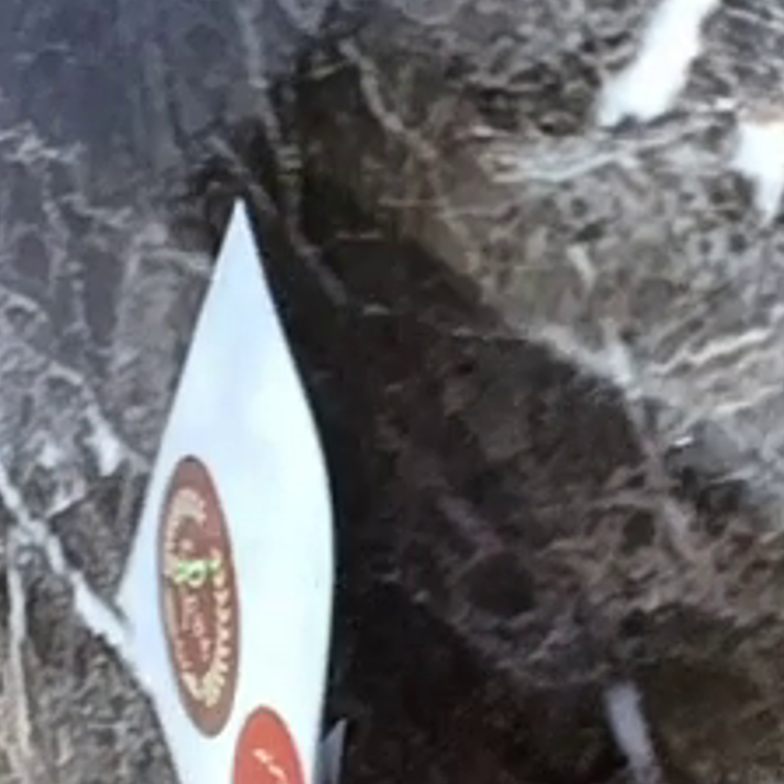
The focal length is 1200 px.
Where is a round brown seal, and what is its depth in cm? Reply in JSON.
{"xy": [194, 537], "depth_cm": 13.8}
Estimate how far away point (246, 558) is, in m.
0.13
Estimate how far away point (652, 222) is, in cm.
9.5
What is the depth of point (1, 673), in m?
0.20
